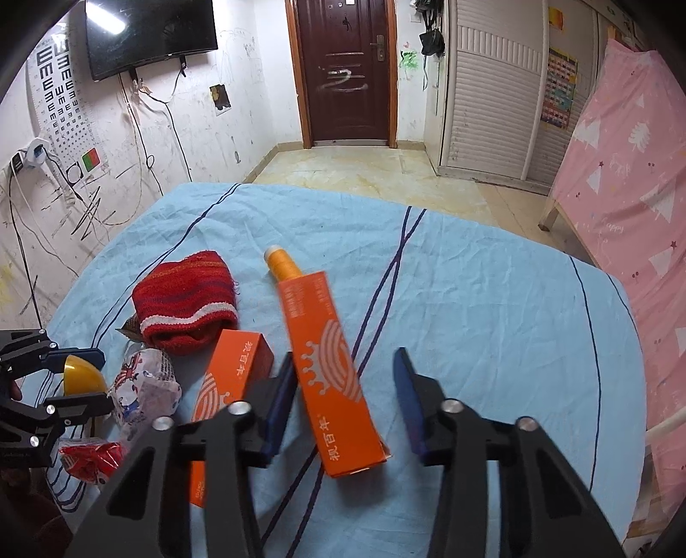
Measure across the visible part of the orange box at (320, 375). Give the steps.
Actual size: about 2.3 cm
Edges: (299, 383), (353, 364)
Size in the image = sqrt((353 - 299)^2 + (383 - 364)^2) = 57 px
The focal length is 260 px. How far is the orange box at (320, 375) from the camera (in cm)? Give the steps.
Distance from the camera = focal length * actual size / size in the image = 260 * 2.3 / 57 = 10.5 cm
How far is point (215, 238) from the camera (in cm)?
21.6
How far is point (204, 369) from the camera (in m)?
0.136
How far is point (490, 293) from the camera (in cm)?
16.2
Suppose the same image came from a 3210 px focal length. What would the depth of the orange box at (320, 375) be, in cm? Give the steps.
Distance from the camera = focal length * actual size / size in the image = 3210 * 2.3 / 57 = 129.5 cm
